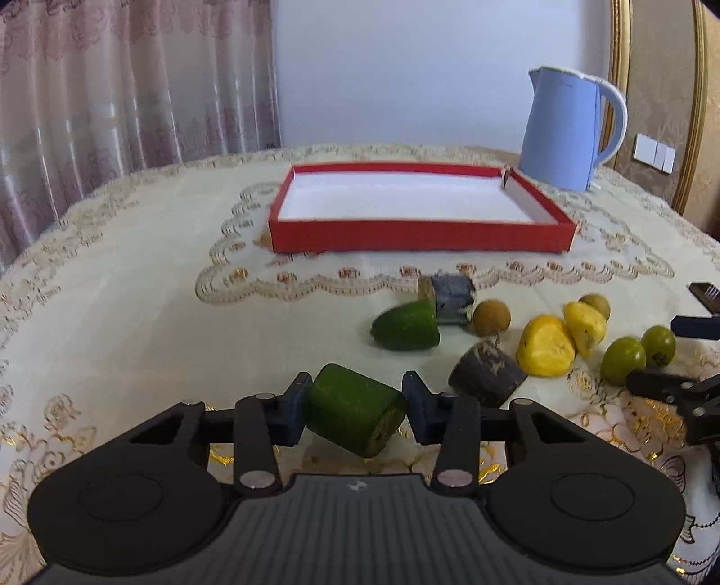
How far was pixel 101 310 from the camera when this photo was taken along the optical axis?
0.239m

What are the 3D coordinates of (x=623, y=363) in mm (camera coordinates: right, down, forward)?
(175, 43, 168)

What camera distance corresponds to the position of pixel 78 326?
222 mm

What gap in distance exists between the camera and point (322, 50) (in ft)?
3.372

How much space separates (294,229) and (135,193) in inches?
16.04

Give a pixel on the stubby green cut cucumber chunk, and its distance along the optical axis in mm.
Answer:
(354,411), 123 mm

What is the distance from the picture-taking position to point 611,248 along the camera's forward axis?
0.338 m

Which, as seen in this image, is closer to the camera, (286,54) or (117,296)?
(117,296)

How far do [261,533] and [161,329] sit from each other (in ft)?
0.737

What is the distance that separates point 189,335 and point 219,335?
24 mm

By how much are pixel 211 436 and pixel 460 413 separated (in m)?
0.074

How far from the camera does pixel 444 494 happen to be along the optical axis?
0.185 feet

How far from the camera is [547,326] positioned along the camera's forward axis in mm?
195

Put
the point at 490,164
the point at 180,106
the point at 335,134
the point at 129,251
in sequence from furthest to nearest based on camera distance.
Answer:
the point at 335,134 > the point at 180,106 > the point at 490,164 > the point at 129,251

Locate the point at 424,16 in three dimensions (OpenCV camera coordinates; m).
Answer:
(0.234, -0.986, 0.851)

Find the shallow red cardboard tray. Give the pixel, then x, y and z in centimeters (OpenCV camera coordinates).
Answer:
(418, 233), at (5.4, -5.8, 29.3)

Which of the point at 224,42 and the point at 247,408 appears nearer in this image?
the point at 247,408

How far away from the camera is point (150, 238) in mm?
343

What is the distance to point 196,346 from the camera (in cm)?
21.3
